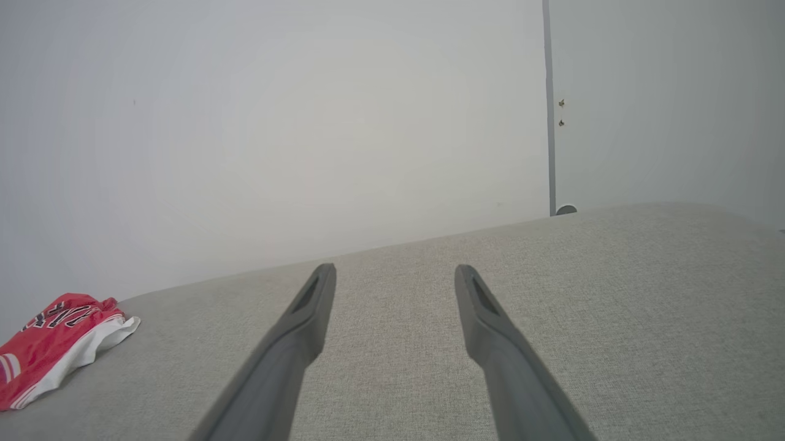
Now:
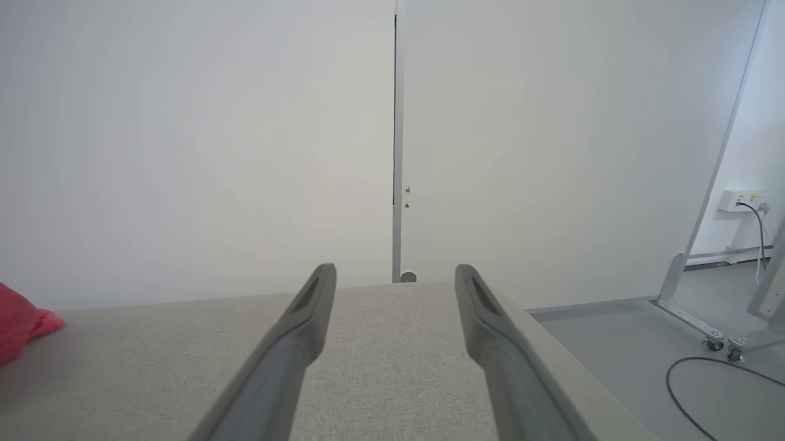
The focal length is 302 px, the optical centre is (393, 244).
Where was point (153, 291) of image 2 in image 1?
[318, 249]
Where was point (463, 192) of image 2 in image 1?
[639, 87]
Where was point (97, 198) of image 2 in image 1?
[262, 173]
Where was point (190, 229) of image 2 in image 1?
[339, 189]
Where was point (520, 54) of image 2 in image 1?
out of view
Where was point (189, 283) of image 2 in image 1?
[345, 240]
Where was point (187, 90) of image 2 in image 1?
[315, 46]
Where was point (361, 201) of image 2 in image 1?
[505, 126]
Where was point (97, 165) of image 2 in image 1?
[257, 143]
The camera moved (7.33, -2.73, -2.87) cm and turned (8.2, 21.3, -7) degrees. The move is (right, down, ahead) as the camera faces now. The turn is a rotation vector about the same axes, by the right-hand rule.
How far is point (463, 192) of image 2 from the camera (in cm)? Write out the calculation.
Same point in image 1: (639, 87)
Lens distortion: too large to triangulate
Depth by eye ≈ 70.4 cm
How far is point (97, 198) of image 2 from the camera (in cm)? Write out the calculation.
Same point in image 1: (262, 173)
Lens distortion: too large to triangulate
Depth by eye ≈ 53.3 cm
